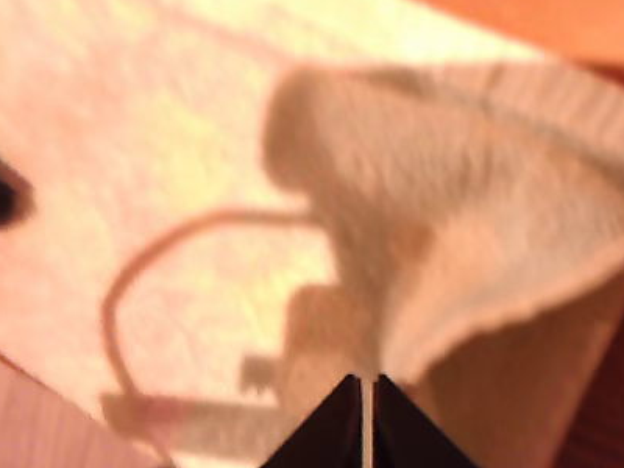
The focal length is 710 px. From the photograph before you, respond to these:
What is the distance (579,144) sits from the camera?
5.97 inches

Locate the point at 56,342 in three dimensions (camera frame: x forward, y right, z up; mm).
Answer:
(198, -69, -30)

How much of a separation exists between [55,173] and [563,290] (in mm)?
135

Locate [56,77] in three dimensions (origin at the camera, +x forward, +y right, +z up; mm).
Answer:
(200, -69, 43)

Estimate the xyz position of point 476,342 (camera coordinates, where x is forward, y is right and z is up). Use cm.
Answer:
(15.0, 3.5, -2.3)

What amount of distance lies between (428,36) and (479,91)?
0.019m

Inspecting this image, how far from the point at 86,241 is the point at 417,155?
91 mm

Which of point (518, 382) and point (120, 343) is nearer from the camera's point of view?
point (518, 382)

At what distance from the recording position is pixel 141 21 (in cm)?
19.4

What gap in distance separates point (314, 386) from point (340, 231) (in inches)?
1.47

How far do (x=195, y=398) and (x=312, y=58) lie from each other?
0.090 metres

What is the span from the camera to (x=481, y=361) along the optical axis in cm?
15.0

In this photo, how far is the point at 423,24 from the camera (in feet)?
0.552

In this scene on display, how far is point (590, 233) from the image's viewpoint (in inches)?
5.67

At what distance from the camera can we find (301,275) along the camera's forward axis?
0.171 meters

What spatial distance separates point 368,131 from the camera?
16.7cm

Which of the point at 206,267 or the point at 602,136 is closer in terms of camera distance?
the point at 602,136

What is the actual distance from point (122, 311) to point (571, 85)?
4.86 inches

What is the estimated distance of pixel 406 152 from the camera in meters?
0.163

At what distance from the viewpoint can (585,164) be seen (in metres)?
0.149
